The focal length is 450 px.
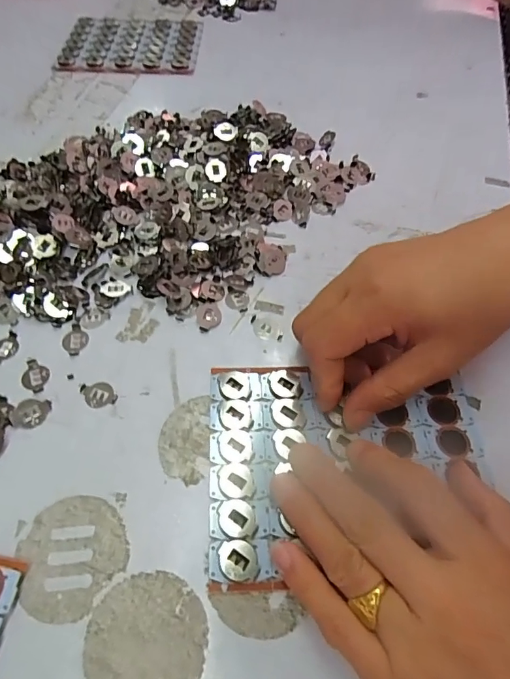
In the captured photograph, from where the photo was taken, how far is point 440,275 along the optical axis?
0.698 ft

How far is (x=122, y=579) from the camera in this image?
8.67 inches

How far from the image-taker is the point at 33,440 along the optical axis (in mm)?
253

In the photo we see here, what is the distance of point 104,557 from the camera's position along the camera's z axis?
0.737 ft

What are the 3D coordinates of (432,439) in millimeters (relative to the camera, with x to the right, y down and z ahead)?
(99, 55, 258)

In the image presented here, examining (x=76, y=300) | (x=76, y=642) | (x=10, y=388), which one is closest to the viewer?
(x=76, y=642)

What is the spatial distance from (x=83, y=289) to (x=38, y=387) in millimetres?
75

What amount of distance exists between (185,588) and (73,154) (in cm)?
31.9

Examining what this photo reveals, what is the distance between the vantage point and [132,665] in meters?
0.203

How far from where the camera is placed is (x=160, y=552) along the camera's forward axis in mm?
227

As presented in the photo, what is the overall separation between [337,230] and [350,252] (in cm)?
2.5

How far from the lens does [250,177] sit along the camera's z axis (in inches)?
14.39

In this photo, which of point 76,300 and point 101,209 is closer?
point 76,300

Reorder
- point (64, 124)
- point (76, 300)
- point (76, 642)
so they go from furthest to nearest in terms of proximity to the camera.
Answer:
point (64, 124), point (76, 300), point (76, 642)

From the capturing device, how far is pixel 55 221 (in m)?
0.322

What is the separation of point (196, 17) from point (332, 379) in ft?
1.666

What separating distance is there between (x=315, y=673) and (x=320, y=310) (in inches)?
6.51

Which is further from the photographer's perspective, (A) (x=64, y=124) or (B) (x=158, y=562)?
(A) (x=64, y=124)

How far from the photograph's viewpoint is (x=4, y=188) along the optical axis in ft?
1.103

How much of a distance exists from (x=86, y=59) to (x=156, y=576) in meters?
0.497

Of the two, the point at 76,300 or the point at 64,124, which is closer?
the point at 76,300

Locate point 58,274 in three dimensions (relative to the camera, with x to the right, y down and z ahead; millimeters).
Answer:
(-137, -46, 308)

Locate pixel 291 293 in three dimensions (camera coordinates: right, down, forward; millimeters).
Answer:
(25, -33, 311)
